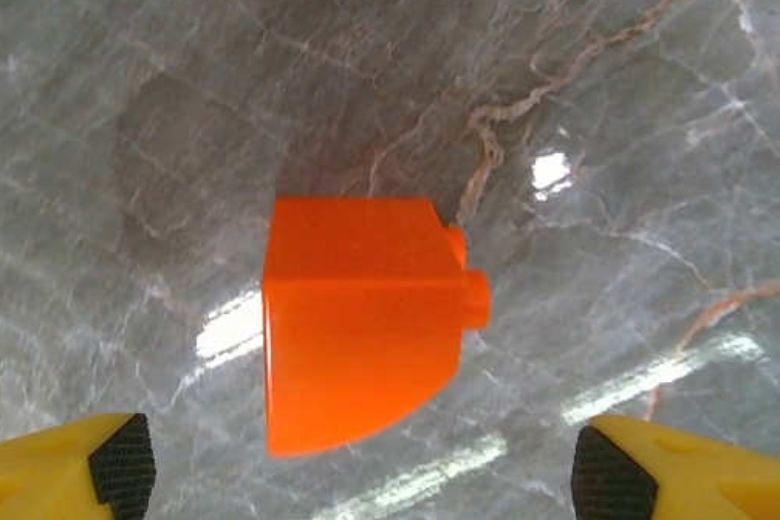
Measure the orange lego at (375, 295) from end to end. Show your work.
Real span ~ 3.9 cm
Endpoints: (375, 200), (375, 432)
Apparent span = 432 - 200 = 232 px
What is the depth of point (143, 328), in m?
0.12
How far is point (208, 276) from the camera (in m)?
0.12
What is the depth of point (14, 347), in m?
0.12
